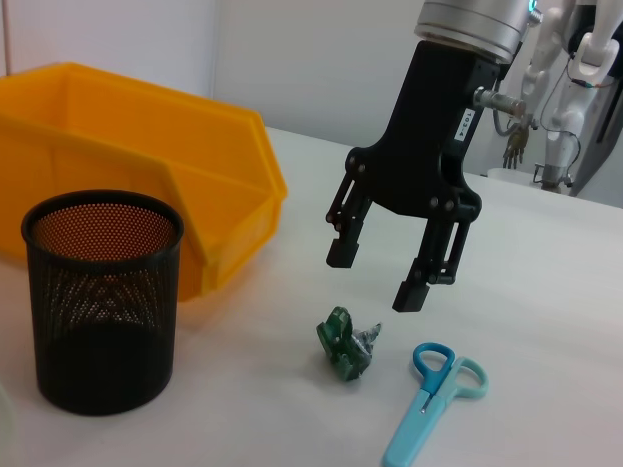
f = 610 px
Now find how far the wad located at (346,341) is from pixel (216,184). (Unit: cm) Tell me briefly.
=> Estimated: 19.1 cm.
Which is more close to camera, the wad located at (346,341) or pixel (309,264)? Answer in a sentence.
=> The wad located at (346,341) is closer.
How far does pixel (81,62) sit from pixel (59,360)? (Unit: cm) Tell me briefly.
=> 33.5 cm
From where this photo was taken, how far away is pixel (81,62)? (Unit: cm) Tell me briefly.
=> 56.4 cm, roughly.
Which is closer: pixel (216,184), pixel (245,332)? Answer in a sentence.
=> Pretty sure it's pixel (245,332).
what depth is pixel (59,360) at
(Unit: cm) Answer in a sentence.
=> I'd estimate 32.8 cm.
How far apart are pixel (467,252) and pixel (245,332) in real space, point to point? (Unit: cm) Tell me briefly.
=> Approximately 26.2 cm.
